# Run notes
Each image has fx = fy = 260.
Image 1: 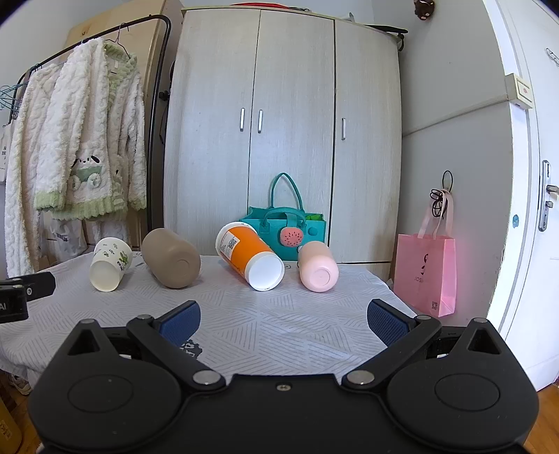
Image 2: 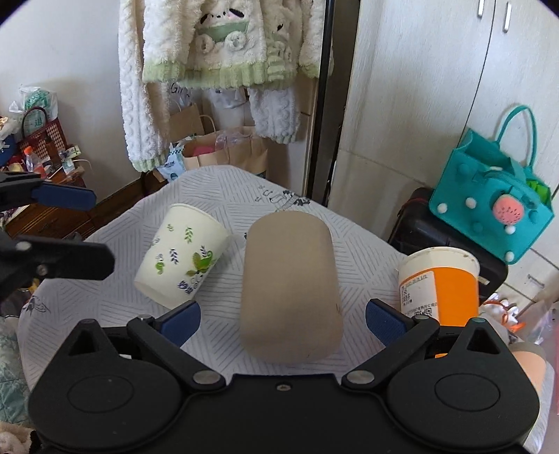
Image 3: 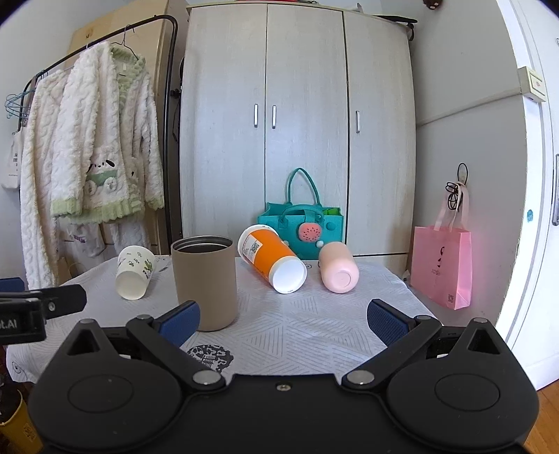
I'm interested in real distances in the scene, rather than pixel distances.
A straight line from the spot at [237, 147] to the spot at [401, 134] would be 0.731 m long.
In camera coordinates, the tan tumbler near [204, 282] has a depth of 0.269 m.
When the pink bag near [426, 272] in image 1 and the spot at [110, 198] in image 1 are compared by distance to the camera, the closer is the spot at [110, 198] in image 1.
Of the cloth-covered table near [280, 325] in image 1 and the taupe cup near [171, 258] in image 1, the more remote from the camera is the taupe cup.
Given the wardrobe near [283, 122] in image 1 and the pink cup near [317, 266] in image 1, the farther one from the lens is the wardrobe.
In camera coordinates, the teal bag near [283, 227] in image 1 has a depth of 0.868 m.
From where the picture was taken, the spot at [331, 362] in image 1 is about 0.226 m away.
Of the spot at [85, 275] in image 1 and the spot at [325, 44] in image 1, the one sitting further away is the spot at [325, 44] in image 1.
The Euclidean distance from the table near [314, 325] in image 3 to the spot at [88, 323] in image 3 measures 0.278 m.
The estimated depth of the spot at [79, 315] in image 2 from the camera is 0.203 m.
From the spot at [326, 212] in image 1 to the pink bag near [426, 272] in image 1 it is 0.489 m.
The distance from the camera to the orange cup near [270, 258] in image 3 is 0.402 m.
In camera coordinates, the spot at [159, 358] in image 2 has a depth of 0.060 m.
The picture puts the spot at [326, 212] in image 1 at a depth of 1.093 m.
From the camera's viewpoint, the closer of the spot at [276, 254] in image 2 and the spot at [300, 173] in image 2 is the spot at [276, 254] in image 2.
